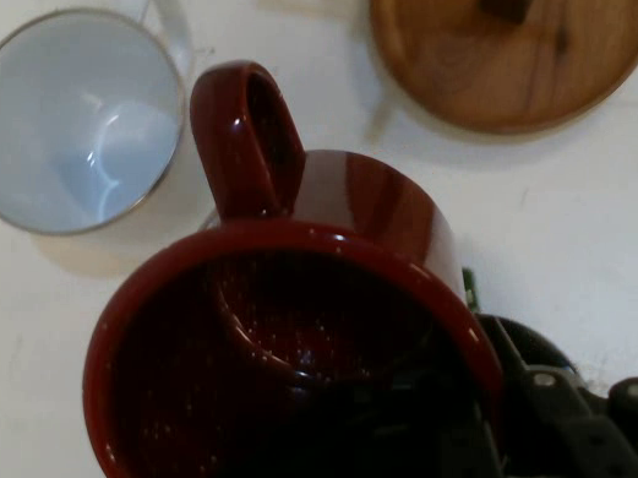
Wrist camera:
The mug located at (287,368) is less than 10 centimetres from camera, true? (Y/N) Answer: N
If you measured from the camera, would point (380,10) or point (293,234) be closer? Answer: point (293,234)
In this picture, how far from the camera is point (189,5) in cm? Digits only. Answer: 44.0
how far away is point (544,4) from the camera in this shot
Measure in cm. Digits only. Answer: 37.8
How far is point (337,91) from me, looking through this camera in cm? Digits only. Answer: 41.2
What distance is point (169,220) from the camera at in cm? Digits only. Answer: 38.0
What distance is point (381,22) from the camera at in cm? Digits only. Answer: 39.1
